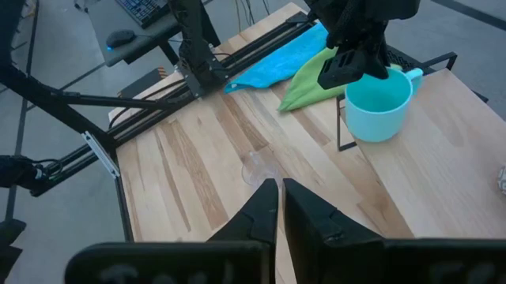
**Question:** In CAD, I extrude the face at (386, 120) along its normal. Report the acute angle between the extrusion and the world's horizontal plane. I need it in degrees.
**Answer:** 2°

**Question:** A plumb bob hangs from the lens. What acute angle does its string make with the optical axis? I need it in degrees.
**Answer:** 35°

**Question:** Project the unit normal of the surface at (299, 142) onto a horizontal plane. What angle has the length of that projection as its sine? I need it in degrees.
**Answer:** 0°

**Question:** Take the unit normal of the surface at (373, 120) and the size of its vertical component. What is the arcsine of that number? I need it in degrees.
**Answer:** 3°

